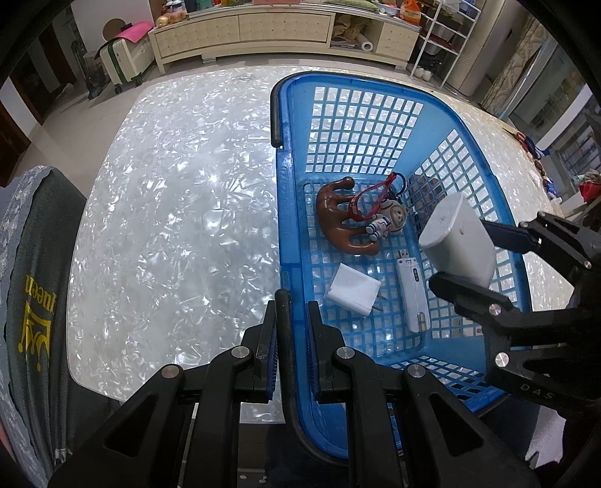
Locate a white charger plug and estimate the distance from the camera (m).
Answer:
(353,289), 0.208 m

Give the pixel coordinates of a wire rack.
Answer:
(446, 33)

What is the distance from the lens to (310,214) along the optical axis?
26.2 cm

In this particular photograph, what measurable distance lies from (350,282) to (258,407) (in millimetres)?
160

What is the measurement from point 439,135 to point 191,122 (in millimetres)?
359

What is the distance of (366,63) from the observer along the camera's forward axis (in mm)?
1215

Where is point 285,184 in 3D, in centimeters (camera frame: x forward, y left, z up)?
(11.7, 0.6, 3.4)

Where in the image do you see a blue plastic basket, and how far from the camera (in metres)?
[360, 124], 0.208 metres

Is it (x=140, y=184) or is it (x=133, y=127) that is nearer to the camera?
(x=140, y=184)

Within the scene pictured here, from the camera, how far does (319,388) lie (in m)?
0.066

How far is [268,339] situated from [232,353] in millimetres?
16

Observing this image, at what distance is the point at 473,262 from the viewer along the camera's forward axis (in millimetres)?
107

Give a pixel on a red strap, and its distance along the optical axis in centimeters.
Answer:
[376, 207], 24.2 centimeters

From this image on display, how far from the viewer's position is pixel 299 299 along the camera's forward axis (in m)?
0.102

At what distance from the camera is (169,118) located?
1.030 ft

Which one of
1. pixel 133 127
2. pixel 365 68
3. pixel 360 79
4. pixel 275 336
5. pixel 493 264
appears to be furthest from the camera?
pixel 365 68

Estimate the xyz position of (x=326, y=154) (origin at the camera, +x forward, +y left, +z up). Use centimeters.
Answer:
(24.4, -3.4, 10.7)

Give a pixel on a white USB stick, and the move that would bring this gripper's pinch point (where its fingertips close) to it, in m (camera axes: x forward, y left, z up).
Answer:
(413,293), offset (0.093, -0.127, -0.013)

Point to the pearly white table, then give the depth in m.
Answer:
[180, 210], 0.258 m

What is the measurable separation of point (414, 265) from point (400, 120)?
0.163 meters

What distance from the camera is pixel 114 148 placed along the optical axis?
28.9 cm

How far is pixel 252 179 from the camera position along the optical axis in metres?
0.277

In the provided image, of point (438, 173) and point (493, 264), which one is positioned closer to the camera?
point (493, 264)
